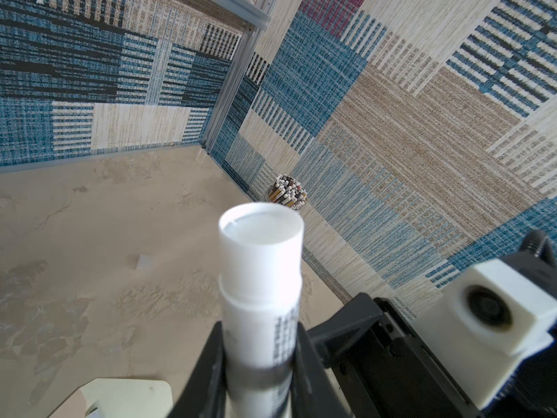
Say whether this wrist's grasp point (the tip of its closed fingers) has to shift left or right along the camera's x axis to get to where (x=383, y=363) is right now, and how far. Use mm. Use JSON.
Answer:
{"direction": "right", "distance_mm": 80}

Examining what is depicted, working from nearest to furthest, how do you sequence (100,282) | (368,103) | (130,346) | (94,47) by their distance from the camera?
(130,346)
(100,282)
(94,47)
(368,103)

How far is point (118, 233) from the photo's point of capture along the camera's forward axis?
41.5cm

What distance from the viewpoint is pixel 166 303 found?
39.0 cm

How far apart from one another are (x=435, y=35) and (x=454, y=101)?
0.120 meters

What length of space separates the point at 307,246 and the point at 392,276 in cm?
23.6

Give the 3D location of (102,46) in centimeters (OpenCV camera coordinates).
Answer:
(-32.1, -27.6, 39.1)

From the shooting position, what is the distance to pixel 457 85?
463mm

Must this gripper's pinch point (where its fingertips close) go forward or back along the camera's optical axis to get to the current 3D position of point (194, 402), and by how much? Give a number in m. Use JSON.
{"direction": "back", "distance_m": 0.042}

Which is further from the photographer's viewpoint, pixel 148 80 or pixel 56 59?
pixel 148 80

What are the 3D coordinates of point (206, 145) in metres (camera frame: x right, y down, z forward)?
(-0.253, -0.207, 0.782)

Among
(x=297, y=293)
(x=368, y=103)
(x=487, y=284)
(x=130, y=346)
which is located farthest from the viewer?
(x=368, y=103)

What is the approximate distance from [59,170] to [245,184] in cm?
47.5

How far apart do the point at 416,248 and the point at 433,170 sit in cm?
17.4

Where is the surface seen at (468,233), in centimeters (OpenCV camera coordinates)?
(39.3, 4.7, 52.6)

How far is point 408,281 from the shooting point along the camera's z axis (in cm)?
61.5

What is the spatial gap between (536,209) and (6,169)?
954 mm

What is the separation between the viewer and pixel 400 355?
0.529 ft

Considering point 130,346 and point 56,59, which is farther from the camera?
point 56,59

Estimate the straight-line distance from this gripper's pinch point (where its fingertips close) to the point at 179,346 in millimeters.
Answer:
343

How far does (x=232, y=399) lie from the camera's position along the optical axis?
6.0cm

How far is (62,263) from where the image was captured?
1.103 ft

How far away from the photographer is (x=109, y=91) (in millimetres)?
451

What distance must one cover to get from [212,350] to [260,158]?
68.3 cm

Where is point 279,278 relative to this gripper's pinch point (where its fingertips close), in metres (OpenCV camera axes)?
(0.009, -0.031, -0.033)

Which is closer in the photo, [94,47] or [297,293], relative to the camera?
[297,293]

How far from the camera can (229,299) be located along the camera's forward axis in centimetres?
6.5
